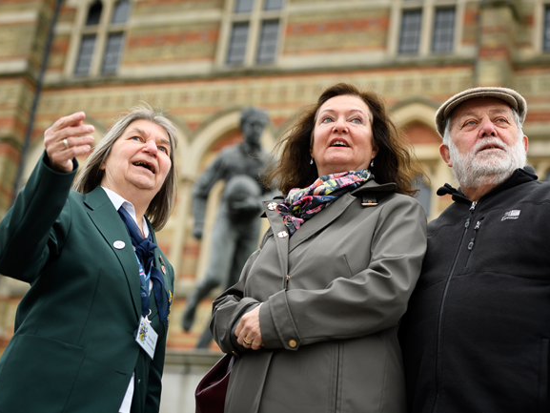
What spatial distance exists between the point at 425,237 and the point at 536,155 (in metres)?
8.34

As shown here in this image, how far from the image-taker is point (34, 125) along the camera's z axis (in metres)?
12.7

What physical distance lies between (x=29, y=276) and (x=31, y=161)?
1077 cm

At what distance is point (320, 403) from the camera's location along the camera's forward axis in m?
2.06

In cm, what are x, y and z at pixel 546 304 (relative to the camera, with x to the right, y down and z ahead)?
(87, 31, 213)

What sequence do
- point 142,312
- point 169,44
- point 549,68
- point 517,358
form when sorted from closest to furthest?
point 517,358 < point 142,312 < point 549,68 < point 169,44

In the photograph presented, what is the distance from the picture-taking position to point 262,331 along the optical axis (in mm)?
2149

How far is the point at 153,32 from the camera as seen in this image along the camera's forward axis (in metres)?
12.6

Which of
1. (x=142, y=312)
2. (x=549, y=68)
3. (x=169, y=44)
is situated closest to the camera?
(x=142, y=312)

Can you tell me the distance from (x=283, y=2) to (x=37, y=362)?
36.3 feet

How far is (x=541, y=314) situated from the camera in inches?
83.2

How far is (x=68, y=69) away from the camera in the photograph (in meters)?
13.1

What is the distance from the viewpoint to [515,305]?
214 centimetres

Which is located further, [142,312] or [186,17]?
[186,17]

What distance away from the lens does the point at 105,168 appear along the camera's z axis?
2793mm

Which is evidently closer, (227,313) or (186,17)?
(227,313)

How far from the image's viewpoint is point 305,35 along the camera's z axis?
11643 millimetres

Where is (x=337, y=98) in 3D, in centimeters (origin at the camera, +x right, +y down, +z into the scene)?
(27, -45, 282)

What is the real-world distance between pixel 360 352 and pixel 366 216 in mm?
516

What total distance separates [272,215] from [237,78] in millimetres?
9534

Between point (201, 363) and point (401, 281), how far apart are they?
422 centimetres

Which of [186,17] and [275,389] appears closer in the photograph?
[275,389]

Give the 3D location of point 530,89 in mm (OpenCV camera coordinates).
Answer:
(4008, -1839, 10450)
